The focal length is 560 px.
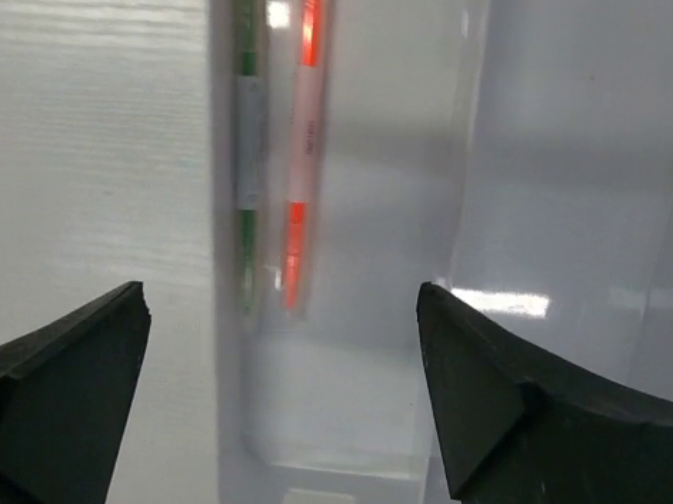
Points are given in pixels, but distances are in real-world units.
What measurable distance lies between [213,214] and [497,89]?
114 mm

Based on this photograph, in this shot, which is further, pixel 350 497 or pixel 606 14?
pixel 350 497

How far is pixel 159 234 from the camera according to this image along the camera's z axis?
0.730ft

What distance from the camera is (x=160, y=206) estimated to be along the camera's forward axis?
218 mm

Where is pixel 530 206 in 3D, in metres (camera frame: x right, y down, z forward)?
(0.070, -0.017, 0.207)

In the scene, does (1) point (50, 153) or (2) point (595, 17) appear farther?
(1) point (50, 153)

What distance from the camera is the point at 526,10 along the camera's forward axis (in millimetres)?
183

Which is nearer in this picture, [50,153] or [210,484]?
[50,153]

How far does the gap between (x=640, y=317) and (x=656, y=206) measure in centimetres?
4.4

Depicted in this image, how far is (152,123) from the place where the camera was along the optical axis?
0.675 ft

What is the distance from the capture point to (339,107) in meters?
0.198

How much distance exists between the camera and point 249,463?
0.860 feet

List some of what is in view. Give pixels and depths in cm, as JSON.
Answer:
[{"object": "orange pen", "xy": [305, 129], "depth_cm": 20.1}, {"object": "green pen", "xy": [247, 143], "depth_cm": 20.2}, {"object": "tray", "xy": [576, 100], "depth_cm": 19.3}]

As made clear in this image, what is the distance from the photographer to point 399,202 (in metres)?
0.210

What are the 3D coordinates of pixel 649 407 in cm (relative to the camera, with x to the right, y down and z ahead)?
(3.9, 1.9, 7.3)

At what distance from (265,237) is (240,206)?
0.016 metres

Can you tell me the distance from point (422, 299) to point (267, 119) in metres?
0.092

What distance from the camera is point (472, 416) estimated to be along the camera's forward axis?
0.336 ft
